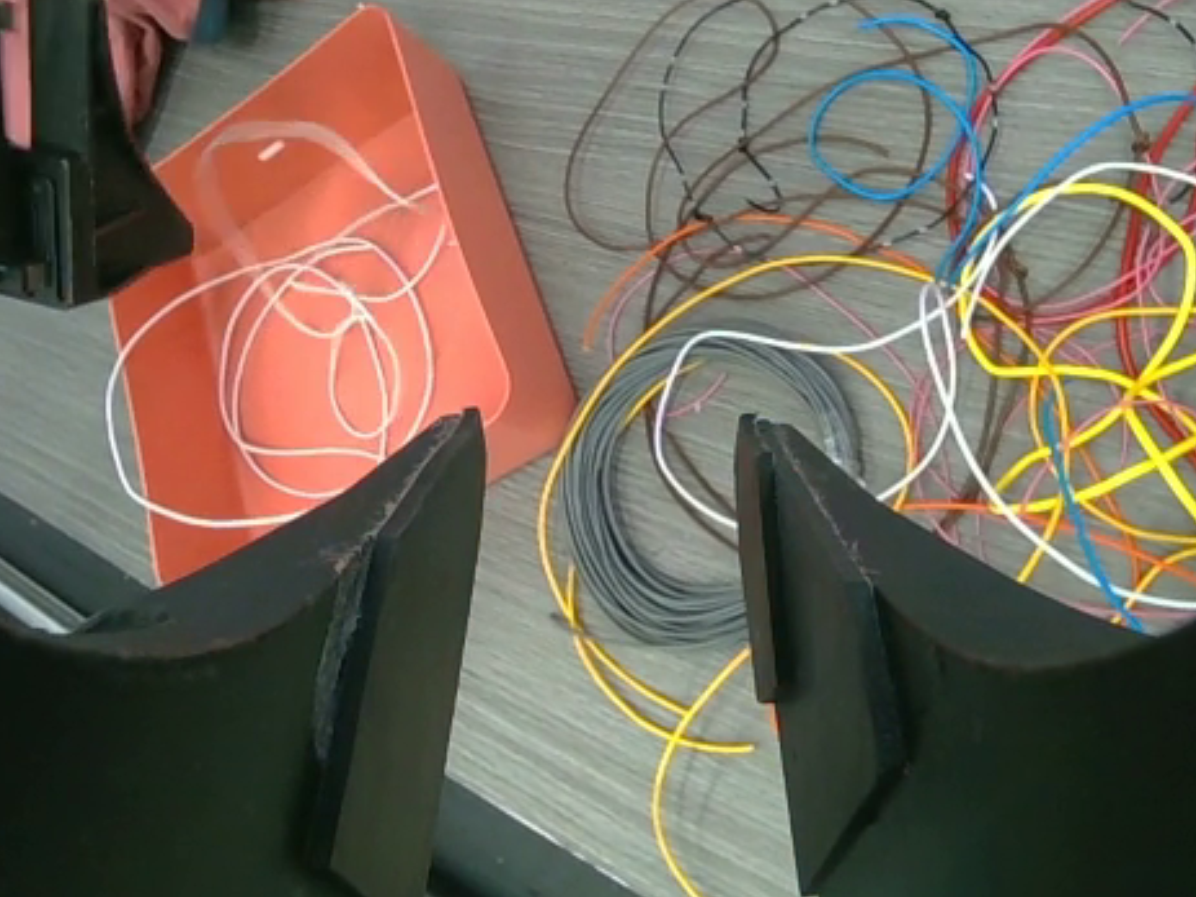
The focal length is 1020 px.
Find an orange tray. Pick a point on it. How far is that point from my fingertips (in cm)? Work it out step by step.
Where the fingertips would meet: at (609, 449), depth ~ 14.9 cm
Orange tray: at (259, 200), depth ~ 51.3 cm
Ahead = object depth - fingertip depth = 51.3 - 14.9 = 36.4 cm
Right of the fingertips ~ -18.5 cm
Down from the fingertips ~ -8.2 cm
Total distance = sqrt(ahead**2 + right**2 + down**2) = sqrt(36.4**2 + (-18.5)**2 + (-8.2)**2) = 41.6 cm
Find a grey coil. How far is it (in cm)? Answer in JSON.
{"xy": [667, 611], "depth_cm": 37.7}
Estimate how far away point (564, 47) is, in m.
0.47
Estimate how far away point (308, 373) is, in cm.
48.4
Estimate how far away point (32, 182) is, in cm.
31.4
